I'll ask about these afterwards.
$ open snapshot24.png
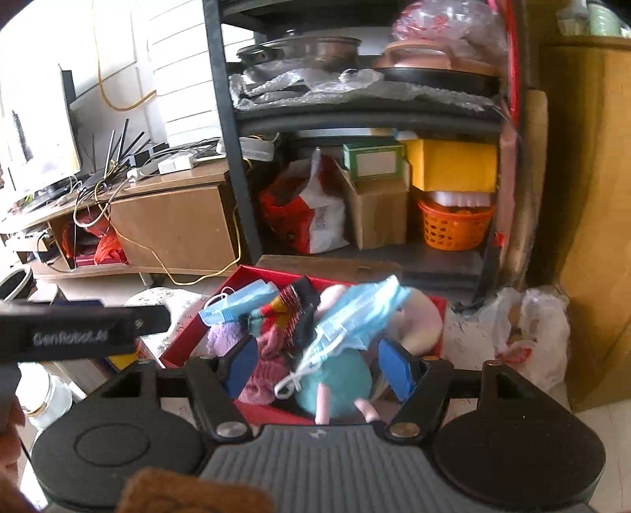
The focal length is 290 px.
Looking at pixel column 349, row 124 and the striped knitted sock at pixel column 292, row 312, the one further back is pixel column 349, row 124.
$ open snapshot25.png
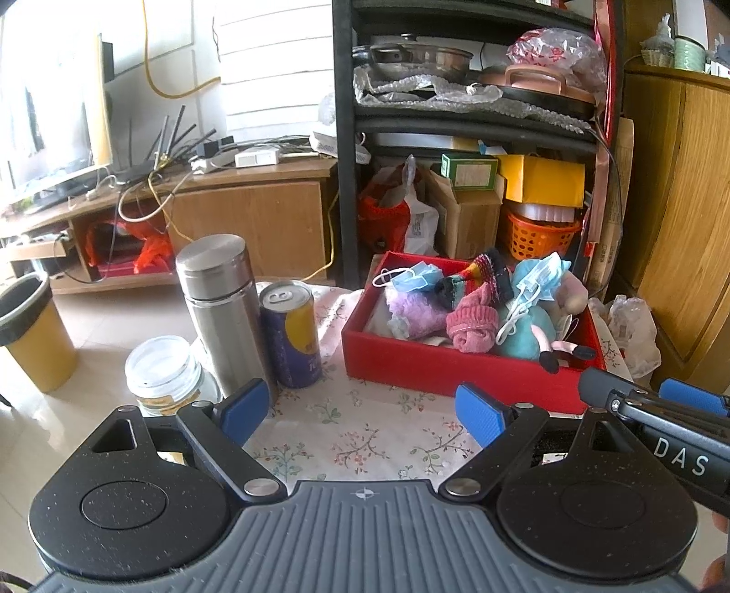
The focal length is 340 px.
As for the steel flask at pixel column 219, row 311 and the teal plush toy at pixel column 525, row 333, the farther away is the teal plush toy.
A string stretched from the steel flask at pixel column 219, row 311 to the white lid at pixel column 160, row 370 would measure 6.8 cm.
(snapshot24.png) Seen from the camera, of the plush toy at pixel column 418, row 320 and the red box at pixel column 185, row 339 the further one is the red box.
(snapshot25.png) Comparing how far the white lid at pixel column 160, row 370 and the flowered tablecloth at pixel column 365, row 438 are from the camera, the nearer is the white lid.
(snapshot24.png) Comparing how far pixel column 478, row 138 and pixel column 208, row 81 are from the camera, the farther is pixel column 208, row 81.
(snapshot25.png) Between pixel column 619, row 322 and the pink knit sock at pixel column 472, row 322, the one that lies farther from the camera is pixel column 619, row 322.
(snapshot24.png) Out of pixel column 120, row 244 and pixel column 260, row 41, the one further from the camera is pixel column 120, row 244.
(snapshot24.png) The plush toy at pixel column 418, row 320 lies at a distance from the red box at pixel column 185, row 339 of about 26.1 cm.
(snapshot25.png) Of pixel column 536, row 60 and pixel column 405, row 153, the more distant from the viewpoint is pixel column 405, row 153.
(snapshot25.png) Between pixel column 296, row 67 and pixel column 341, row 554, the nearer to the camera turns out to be pixel column 341, row 554.
